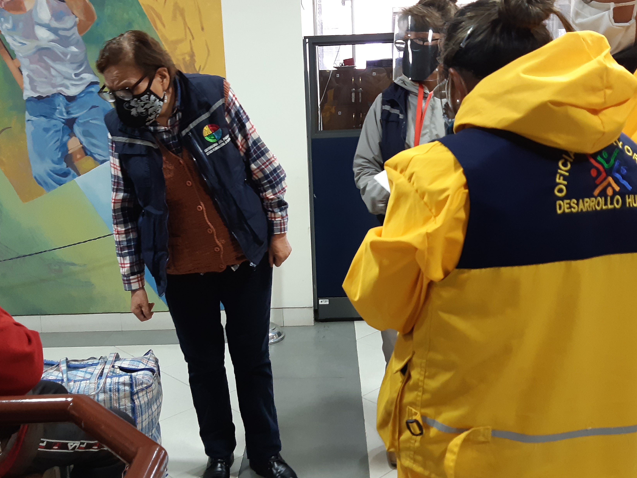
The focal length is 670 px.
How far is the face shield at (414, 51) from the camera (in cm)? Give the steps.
Endpoints: (413, 17), (413, 81)
Actual span ~ 19.6 cm
Span in pixels = 81 - 17 = 64 px
Depth = focal length * actual span / span in pixels = 670 * 19.6 / 64 = 205.2 cm
